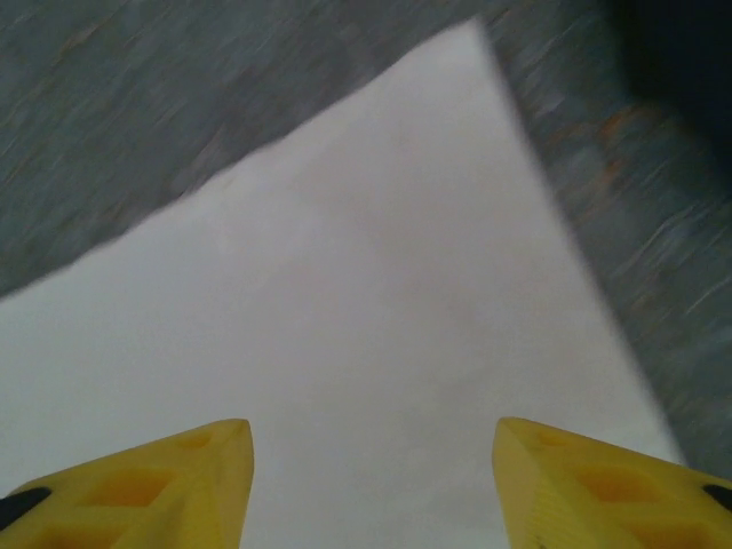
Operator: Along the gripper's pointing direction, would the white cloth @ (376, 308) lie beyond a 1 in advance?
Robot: Yes
